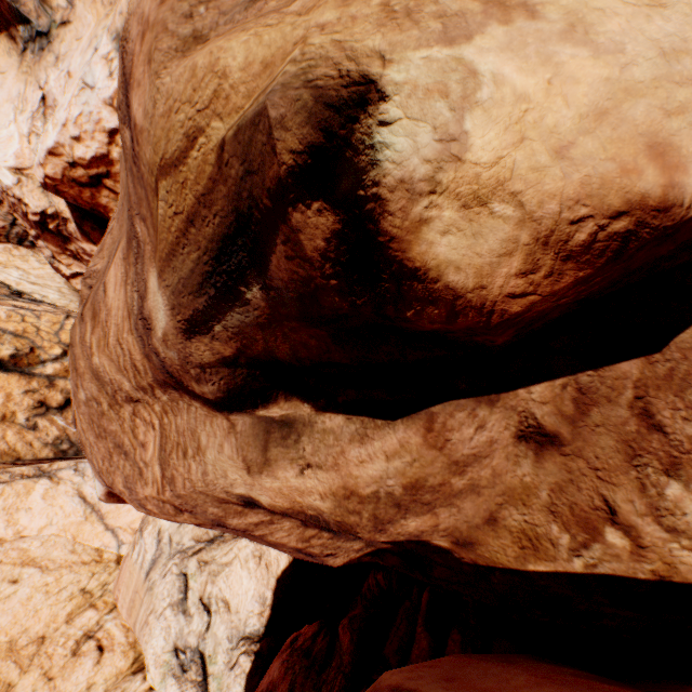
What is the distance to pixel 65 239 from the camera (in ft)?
86.8

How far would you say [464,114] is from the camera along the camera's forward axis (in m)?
1.63

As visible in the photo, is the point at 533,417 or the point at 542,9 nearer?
the point at 542,9

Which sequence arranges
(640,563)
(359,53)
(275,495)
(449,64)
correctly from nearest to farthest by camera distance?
(449,64) → (359,53) → (640,563) → (275,495)

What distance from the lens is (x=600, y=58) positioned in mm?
1526

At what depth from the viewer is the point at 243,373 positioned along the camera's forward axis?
430 cm

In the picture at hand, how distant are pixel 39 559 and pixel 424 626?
18280 mm

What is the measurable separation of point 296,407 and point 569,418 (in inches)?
129

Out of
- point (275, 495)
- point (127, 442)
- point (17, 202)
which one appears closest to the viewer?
point (275, 495)

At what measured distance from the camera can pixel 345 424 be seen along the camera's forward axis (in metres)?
4.39

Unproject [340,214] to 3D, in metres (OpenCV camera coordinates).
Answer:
(-0.03, -0.73, 1.92)

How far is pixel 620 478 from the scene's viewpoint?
344cm

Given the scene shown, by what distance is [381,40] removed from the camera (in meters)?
1.84

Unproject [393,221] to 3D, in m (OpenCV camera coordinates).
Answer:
(0.25, -0.67, 1.86)

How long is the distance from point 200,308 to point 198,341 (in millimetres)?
462

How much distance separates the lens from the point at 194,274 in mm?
3572

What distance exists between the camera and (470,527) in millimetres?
4176

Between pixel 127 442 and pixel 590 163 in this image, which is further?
pixel 127 442

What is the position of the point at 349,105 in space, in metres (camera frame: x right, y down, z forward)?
(0.02, -1.21, 1.75)

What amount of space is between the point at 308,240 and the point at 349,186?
39 centimetres

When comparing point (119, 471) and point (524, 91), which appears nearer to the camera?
point (524, 91)

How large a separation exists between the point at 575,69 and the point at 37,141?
34778 millimetres

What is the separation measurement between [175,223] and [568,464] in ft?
15.8
